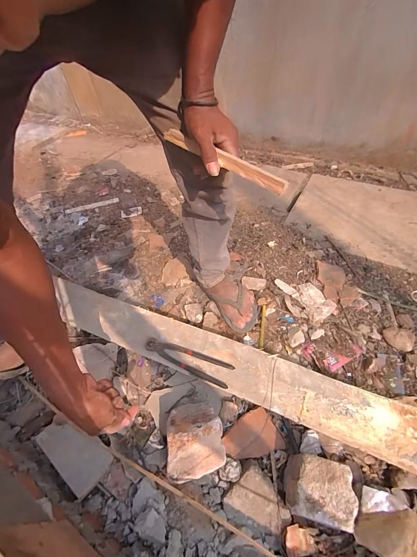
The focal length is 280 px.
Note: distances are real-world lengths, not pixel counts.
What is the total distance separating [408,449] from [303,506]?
231 mm

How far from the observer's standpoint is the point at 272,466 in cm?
59.5

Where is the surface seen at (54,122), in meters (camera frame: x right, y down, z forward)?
(-1.161, -1.172, 2.079)

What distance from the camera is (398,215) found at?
1.13 meters

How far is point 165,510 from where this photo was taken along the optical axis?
0.53 m

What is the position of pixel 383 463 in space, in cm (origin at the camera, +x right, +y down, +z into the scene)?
(36.7, 38.9, 58.0)

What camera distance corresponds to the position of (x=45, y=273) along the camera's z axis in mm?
371

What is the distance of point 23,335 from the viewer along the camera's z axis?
35.2 cm

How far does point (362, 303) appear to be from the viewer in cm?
87.0

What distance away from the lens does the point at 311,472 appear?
524 millimetres

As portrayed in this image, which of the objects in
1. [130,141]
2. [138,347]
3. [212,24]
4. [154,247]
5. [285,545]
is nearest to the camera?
[212,24]

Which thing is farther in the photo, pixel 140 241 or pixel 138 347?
pixel 140 241

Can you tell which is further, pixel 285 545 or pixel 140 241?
pixel 140 241

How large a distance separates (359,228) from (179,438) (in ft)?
3.28

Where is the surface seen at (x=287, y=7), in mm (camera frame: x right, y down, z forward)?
(314, -1073, 1091)

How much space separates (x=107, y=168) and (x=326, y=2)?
123.1 centimetres

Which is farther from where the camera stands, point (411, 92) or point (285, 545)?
point (411, 92)

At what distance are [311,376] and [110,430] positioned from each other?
0.42 m

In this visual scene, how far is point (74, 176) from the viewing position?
152.3 centimetres

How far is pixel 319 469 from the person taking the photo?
0.52 metres

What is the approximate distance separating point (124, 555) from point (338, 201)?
52.19 inches

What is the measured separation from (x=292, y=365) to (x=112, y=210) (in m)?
1.00

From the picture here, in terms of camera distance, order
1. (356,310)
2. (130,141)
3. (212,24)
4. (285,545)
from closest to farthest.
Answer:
1. (212,24)
2. (285,545)
3. (356,310)
4. (130,141)
